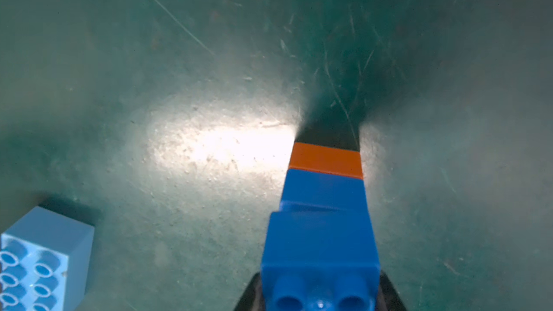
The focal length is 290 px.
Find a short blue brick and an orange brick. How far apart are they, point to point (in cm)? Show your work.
Short blue brick: pixel (47, 243), depth ≈ 15.0 cm
Orange brick: pixel (318, 159), depth ≈ 12.4 cm
Offset in the image plane ≈ 14.7 cm
Depth offset = 15.0 − 12.4 = 2.6 cm
Straight-line distance = √(offset in the image plane² + depth offset²) = √(14.7² + 2.6²) = 14.9 cm
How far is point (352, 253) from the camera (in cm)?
8.0
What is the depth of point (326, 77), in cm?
12.5
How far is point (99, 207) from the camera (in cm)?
16.4
